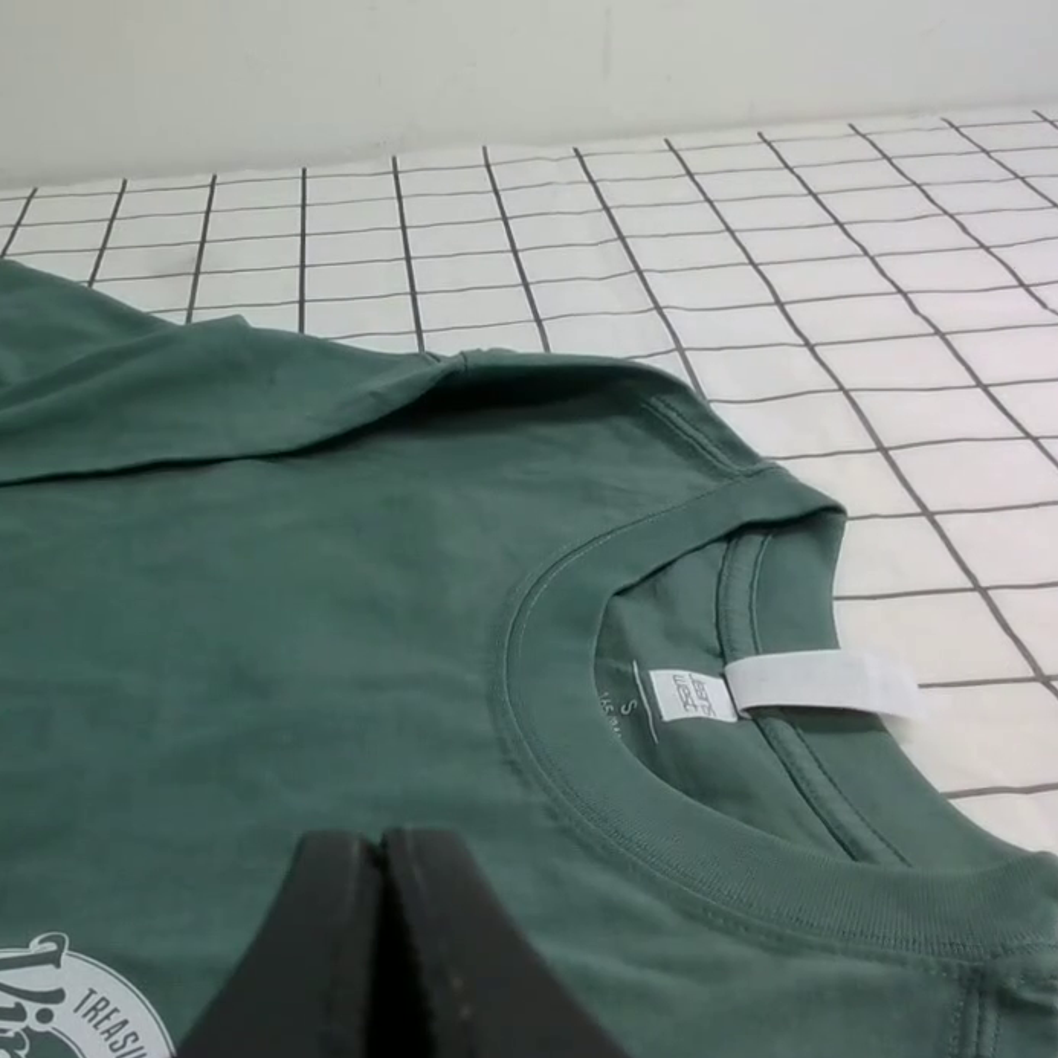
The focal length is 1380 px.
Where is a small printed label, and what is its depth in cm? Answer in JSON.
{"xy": [689, 696], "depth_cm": 34.8}
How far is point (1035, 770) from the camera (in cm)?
33.0
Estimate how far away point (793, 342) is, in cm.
52.8
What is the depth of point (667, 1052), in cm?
27.0
